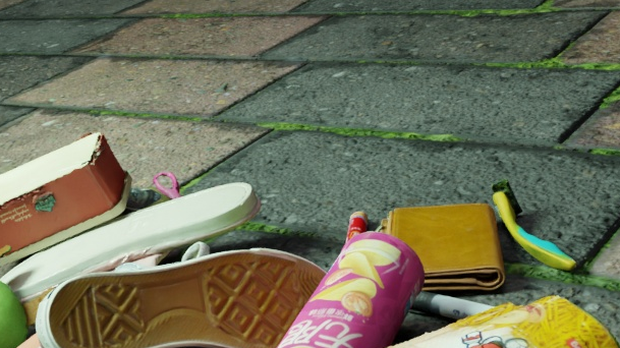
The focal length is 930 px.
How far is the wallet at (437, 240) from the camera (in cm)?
81.5
